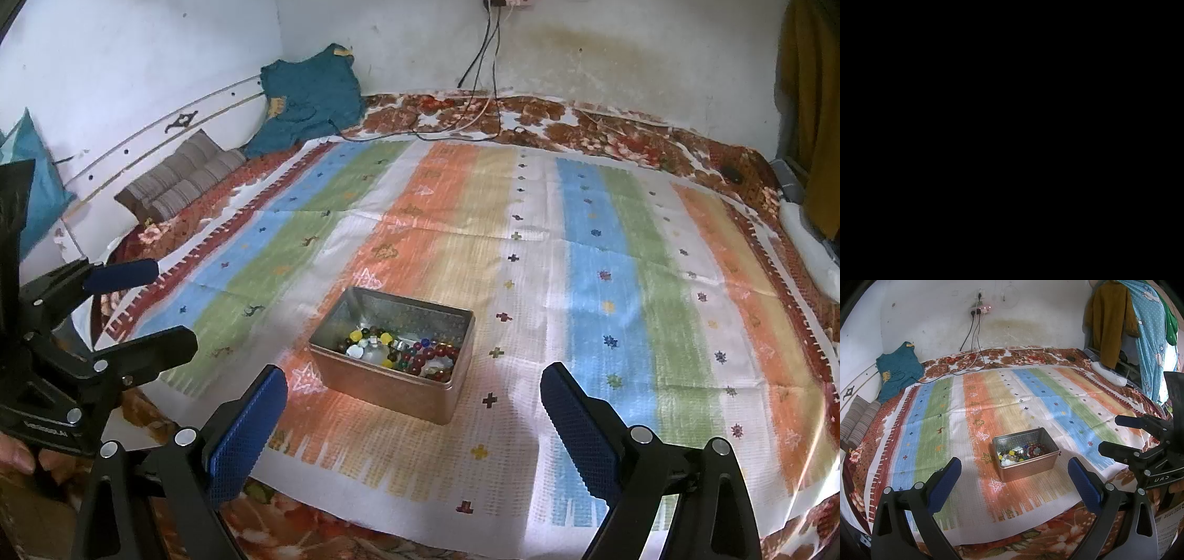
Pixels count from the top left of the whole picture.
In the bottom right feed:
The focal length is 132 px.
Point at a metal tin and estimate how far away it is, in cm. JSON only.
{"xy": [1029, 470], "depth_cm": 28.5}
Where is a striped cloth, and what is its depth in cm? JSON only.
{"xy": [936, 435], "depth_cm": 38.4}
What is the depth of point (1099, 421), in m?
0.484
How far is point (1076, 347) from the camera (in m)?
1.218
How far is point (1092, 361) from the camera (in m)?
1.074
